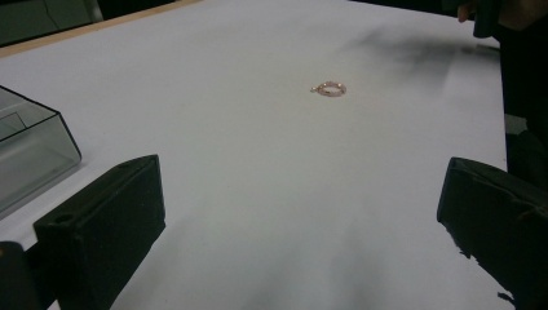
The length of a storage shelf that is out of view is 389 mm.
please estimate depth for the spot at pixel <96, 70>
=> 308 mm.
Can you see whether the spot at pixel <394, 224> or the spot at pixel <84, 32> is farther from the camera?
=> The spot at pixel <84, 32>.
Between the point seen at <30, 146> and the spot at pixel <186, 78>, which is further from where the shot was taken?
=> The spot at pixel <186, 78>.
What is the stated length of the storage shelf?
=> 389 mm
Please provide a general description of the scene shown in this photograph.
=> The photograph shows a largely empty white surface with a small ring-shaped object lying on it towards the far side. A transparent container is partly visible at the left edge, and dark gripper jaws appear on both sides of the foreground. Another dark object is partly visible in the upper right corner.
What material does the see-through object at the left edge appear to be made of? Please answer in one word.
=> Plastic
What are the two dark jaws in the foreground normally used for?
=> Gripping and holding objects
